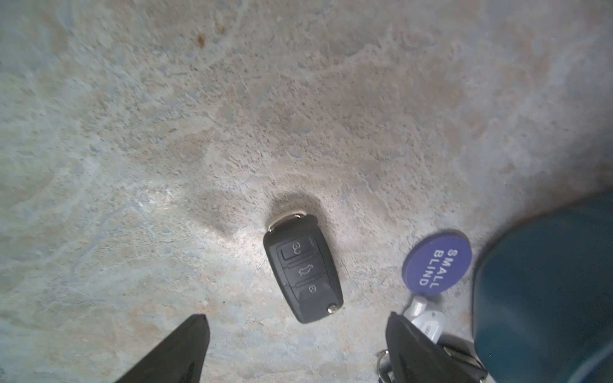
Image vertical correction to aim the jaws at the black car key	Up.
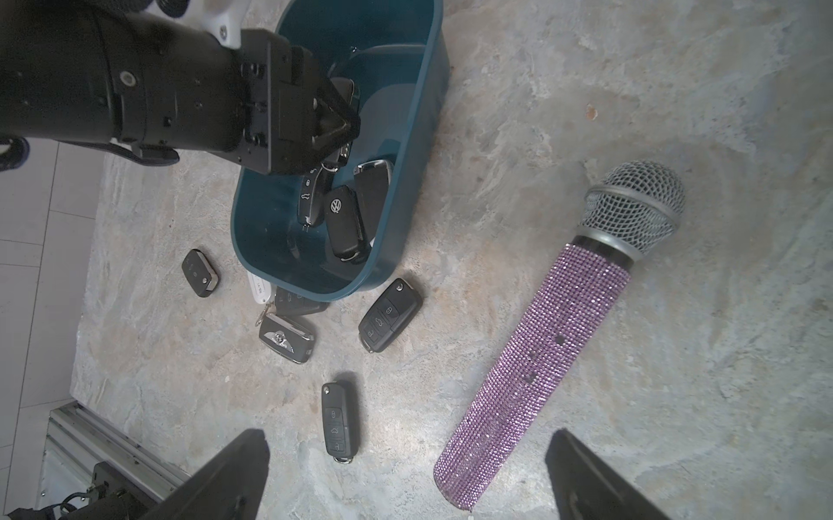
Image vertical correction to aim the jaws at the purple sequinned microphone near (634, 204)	Up.
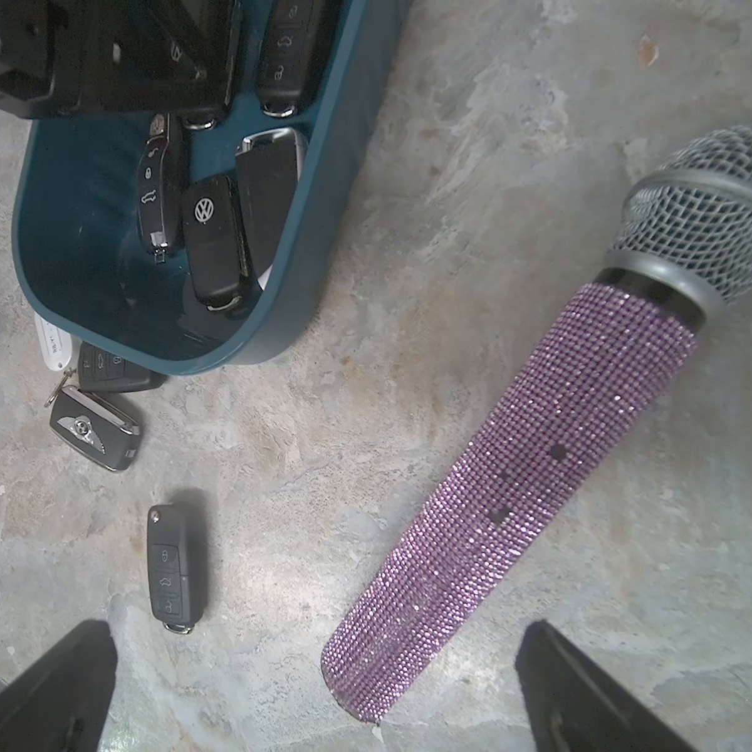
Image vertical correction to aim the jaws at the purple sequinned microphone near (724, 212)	Up.
